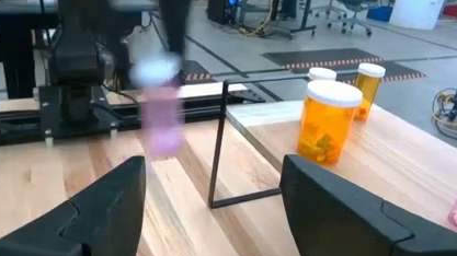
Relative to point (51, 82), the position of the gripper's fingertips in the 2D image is lower.
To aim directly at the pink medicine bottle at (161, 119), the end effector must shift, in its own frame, down.
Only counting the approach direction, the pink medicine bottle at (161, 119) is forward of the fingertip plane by 10.8 cm.
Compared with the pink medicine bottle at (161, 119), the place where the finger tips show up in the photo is lower.
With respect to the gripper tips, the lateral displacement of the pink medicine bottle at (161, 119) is 2.3 cm to the left.
